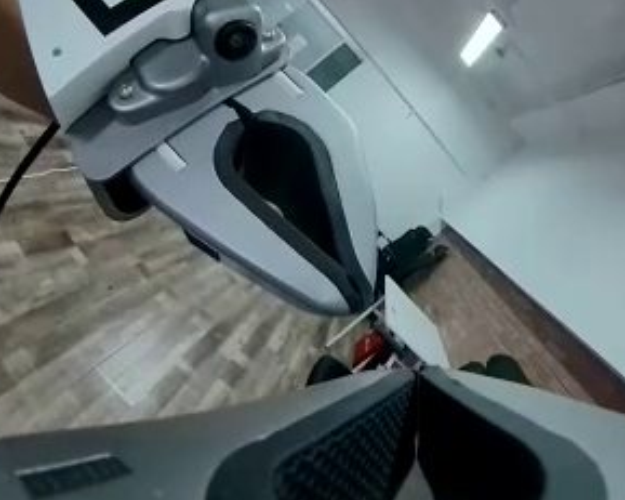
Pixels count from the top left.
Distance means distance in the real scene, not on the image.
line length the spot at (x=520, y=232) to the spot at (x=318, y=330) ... 1.64 m.
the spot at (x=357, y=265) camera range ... 0.13 m.
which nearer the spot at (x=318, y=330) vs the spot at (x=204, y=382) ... The spot at (x=204, y=382).
